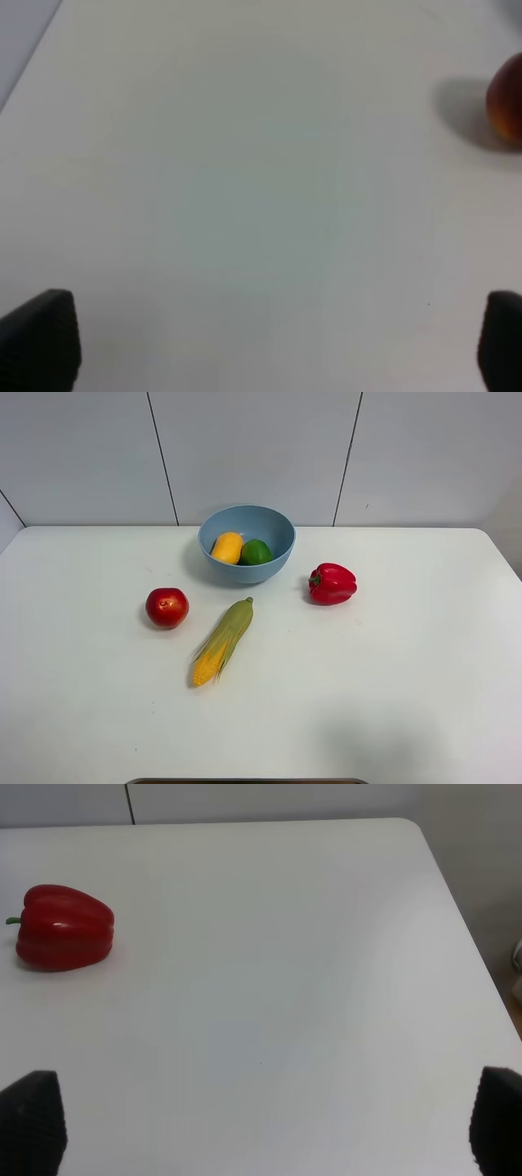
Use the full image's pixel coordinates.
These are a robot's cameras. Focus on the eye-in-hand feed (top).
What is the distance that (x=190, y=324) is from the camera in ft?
1.123

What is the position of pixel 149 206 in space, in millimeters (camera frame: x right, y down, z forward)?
(-91, 6, 387)

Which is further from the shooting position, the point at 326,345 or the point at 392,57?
the point at 392,57

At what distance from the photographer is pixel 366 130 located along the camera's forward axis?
1.411 ft

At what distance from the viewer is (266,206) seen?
390 mm

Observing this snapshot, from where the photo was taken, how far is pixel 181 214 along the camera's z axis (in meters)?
0.384

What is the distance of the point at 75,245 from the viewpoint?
1.211 feet

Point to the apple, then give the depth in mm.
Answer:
(508,111), 393 mm

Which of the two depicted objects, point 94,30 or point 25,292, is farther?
point 94,30

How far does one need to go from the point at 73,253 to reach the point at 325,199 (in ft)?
0.643

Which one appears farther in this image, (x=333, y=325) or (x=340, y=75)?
(x=340, y=75)

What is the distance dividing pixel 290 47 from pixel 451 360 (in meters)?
0.309

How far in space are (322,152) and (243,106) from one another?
84 millimetres

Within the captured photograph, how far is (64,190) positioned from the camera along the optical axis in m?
0.392

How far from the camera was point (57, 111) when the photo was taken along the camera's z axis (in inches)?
16.98

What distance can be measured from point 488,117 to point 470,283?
0.146 m

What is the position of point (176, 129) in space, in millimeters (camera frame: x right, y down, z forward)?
(-76, -60, 425)

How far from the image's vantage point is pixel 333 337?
0.340 meters
